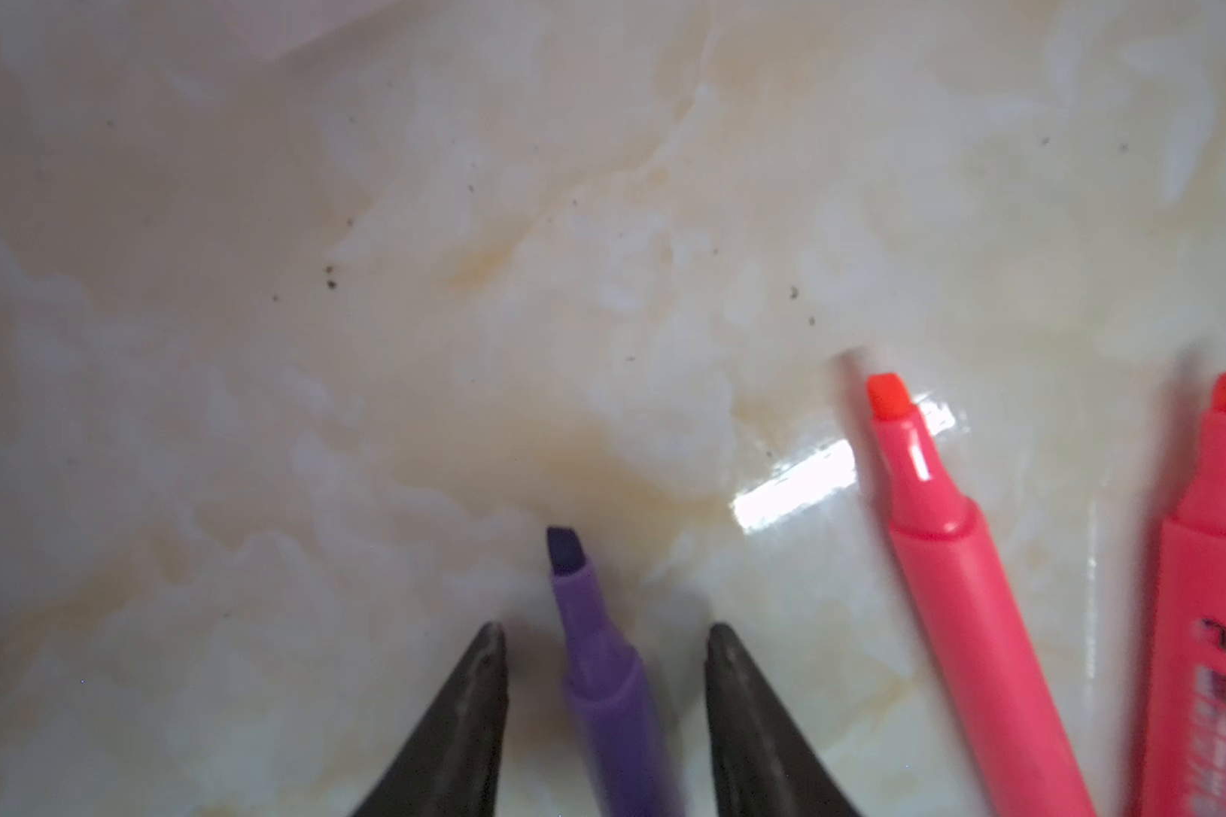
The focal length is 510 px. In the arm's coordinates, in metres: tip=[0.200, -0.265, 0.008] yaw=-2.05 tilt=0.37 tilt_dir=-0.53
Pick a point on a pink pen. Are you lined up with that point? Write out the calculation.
Pink pen: at (947, 551)
Going straight down, the gripper lands at: (607, 649)
Error right in the image: about 0.055 m
Error up in the image: about 0.023 m
Image right, in the arm's axes = (cos(yaw), sin(yaw)) = (cos(-2.05), sin(-2.05)) = (-0.461, -0.887)
Image up, in the arm's axes = (-sin(yaw), cos(yaw)) = (0.887, -0.461)
Move = error right * image right + error up * image up = 0.055 * (-0.461, -0.887) + 0.023 * (0.887, -0.461) = (-0.005, -0.059) m
New position = tip + move = (0.200, -0.265) + (-0.005, -0.059) = (0.195, -0.324) m
Length of the move = sqrt((-0.005)^2 + (-0.059)^2) = 0.059 m
Lined up (within 0.02 m)? 0.059 >= 0.02, so no
